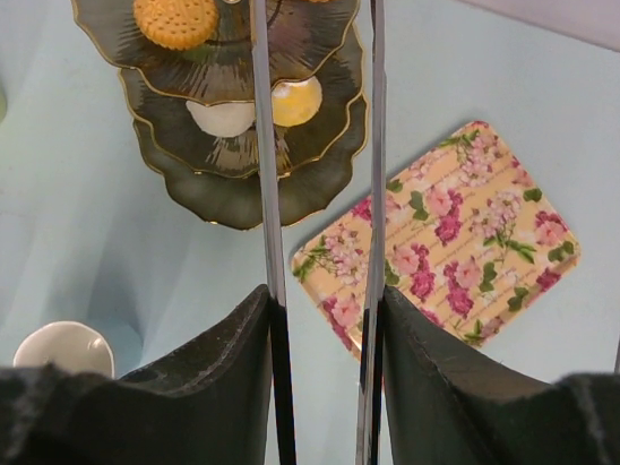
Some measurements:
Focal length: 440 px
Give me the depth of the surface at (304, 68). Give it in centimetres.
About 26.3 centimetres.
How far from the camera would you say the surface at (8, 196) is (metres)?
About 0.492 metres.
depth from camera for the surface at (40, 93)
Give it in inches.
About 19.9 inches.
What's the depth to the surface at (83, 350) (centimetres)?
About 40.3 centimetres.
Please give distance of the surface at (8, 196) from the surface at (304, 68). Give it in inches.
About 15.8 inches.
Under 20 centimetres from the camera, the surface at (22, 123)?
No.
